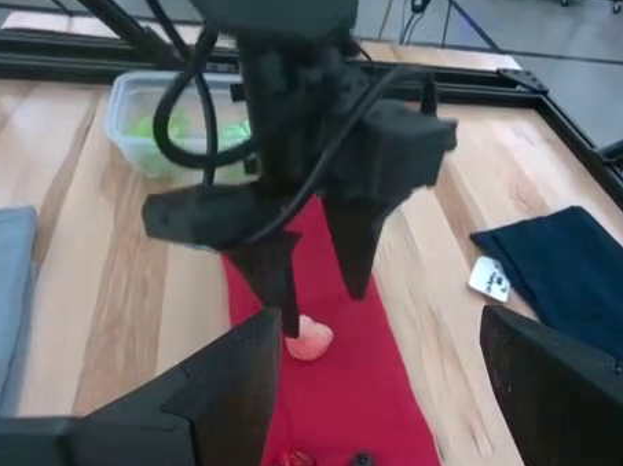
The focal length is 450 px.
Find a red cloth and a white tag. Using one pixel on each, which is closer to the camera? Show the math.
Red cloth: at (345, 410), depth ≈ 29.2 cm
White tag: at (490, 282), depth ≈ 39.9 cm
Compare the depths: 29.2 < 39.9
Closer: red cloth
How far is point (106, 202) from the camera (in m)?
0.392
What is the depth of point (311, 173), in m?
0.221
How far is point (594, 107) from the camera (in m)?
2.754
